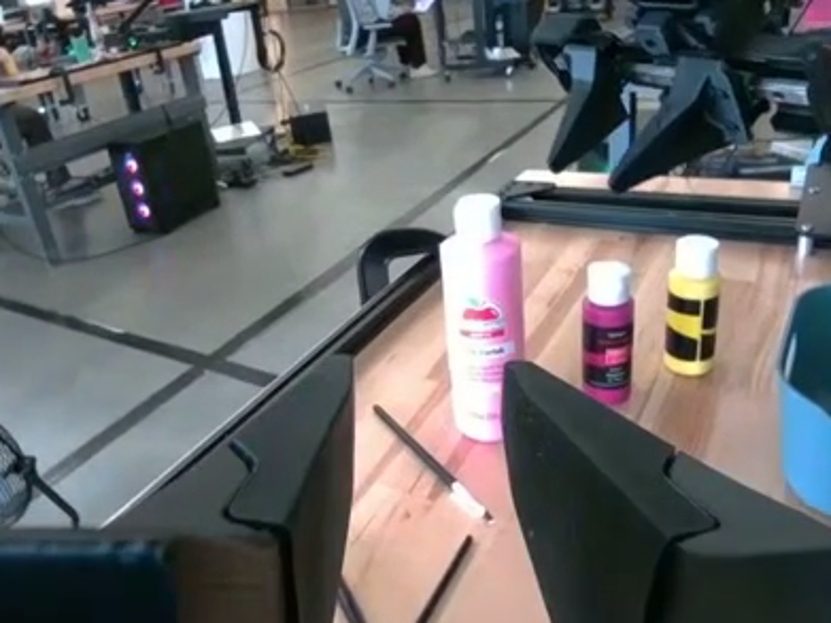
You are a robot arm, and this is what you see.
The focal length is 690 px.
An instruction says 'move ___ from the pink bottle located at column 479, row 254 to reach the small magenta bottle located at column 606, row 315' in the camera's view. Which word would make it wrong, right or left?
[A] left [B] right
[A] left
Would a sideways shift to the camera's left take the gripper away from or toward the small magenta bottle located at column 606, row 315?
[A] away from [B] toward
[A] away from
